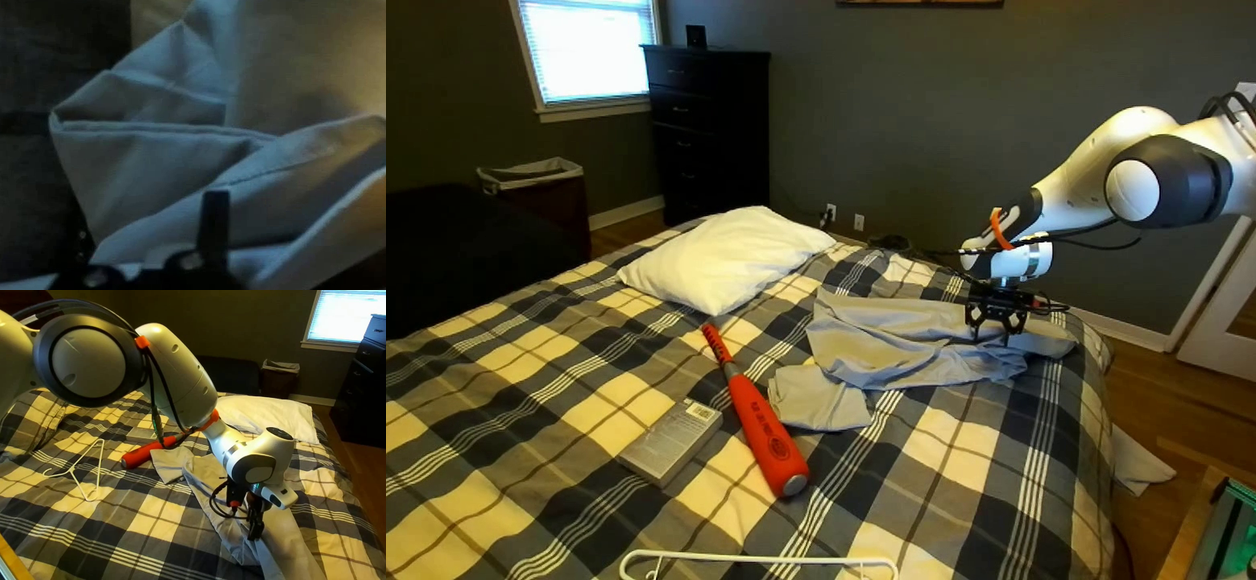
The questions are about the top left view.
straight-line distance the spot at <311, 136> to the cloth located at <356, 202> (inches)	1
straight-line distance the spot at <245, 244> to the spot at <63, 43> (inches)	4
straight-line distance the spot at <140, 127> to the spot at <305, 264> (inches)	3
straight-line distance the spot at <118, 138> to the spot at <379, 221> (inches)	3
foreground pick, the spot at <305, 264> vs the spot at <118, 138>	spot at <305, 264>
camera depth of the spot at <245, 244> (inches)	7
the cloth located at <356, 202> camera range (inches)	6
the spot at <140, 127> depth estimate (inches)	8
